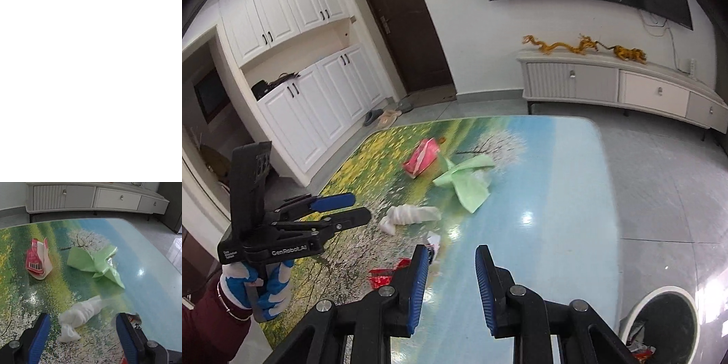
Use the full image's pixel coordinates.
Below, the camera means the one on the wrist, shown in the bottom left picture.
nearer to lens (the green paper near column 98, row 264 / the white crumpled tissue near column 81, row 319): the white crumpled tissue
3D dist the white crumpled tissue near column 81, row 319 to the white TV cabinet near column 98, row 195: 140.7 cm
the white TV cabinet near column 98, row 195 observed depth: 131.0 cm
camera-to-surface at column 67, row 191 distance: 115.3 cm
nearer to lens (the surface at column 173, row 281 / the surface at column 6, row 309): the surface at column 6, row 309
